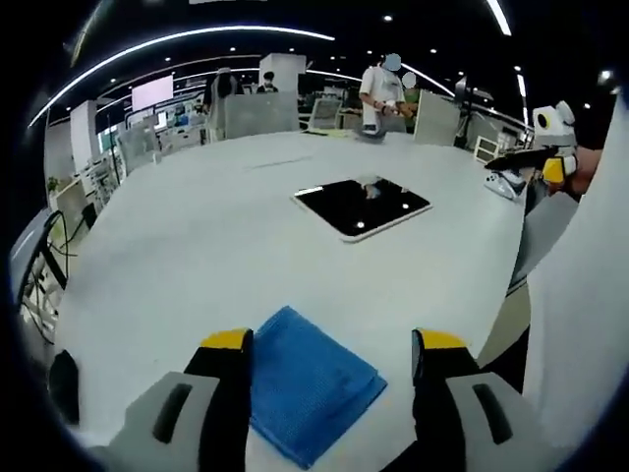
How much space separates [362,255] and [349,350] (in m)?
0.125

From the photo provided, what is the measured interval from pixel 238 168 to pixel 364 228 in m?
0.397

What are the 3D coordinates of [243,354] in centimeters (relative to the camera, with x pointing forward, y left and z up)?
(7.6, 3.6, -5.0)

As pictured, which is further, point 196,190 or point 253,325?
point 196,190

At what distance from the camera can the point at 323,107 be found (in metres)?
2.368

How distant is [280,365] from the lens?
0.443 feet

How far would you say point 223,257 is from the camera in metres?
0.234

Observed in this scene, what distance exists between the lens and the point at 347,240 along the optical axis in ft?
0.887

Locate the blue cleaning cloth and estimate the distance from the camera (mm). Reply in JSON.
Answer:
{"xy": [310, 383], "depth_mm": 125}

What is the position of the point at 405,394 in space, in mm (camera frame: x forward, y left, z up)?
(121, -62, -121)

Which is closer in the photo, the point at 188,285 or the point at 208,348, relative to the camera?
the point at 208,348

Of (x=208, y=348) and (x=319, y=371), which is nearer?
(x=208, y=348)

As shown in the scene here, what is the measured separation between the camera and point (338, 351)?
146 mm

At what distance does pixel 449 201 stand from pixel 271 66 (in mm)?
6207

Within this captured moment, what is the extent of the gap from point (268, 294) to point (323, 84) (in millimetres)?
4852

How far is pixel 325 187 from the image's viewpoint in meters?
0.395

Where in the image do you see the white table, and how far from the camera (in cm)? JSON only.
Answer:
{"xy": [177, 247], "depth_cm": 24.0}

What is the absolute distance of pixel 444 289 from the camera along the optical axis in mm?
211

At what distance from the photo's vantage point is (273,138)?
35.01 inches
